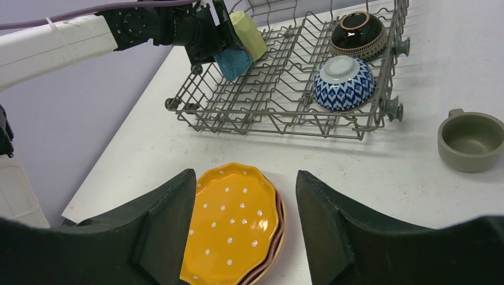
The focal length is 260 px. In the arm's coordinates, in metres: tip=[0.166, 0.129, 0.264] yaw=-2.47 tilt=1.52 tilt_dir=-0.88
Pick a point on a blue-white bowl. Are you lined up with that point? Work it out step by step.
Blue-white bowl: at (343, 88)
Where the gripper would land if it went straight down: (337, 263)
Gap right in the picture ~ 0.073 m
Gap up in the picture ~ 0.265 m
Picture right, in the arm's axes = (cos(yaw), sin(yaw)) = (cos(-2.47), sin(-2.47)) = (-0.783, -0.622)
Picture up, in the arm's axes = (-sin(yaw), cos(yaw)) = (0.622, -0.783)
Move = gap right * picture right + gap up * picture up = 0.073 * (-0.783, -0.622) + 0.265 * (0.622, -0.783) = (0.108, -0.253) m
Goal = tip + move = (0.166, 0.129) + (0.108, -0.253) = (0.274, -0.124) m
Length of the move = sqrt(0.108**2 + (-0.253)**2) = 0.275 m
Lined up (within 0.02 m)? 0.275 >= 0.02, so no
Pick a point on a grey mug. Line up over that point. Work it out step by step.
Grey mug: at (471, 130)
Where the gripper would land if it went straight down: (337, 263)
Gap right in the picture ~ 0.206 m
Gap up in the picture ~ 0.135 m
Picture right, in the arm's axes = (cos(yaw), sin(yaw)) = (cos(-2.47), sin(-2.47)) = (-0.783, -0.622)
Picture up, in the arm's axes = (-sin(yaw), cos(yaw)) = (0.622, -0.783)
Move = gap right * picture right + gap up * picture up = 0.206 * (-0.783, -0.622) + 0.135 * (0.622, -0.783) = (-0.077, -0.234) m
Goal = tip + move = (0.166, 0.129) + (-0.077, -0.234) = (0.089, -0.105) m
Length of the move = sqrt((-0.077)**2 + (-0.234)**2) = 0.246 m
Lined up already (within 0.02 m)? 0.246 >= 0.02, so no
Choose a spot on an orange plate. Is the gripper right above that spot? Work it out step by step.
Orange plate: at (235, 214)
Where the gripper would land if it went straight down: (337, 263)
Gap right in the picture ~ -0.133 m
Gap up in the picture ~ 0.077 m
Picture right, in the arm's axes = (cos(yaw), sin(yaw)) = (cos(-2.47), sin(-2.47)) = (-0.783, -0.622)
Picture up, in the arm's axes = (-sin(yaw), cos(yaw)) = (0.622, -0.783)
Move = gap right * picture right + gap up * picture up = -0.133 * (-0.783, -0.622) + 0.077 * (0.622, -0.783) = (0.152, 0.022) m
Goal = tip + move = (0.166, 0.129) + (0.152, 0.022) = (0.318, 0.151) m
Length of the move = sqrt(0.152**2 + 0.022**2) = 0.154 m
Lined up (within 0.02 m)? 0.154 >= 0.02, so no
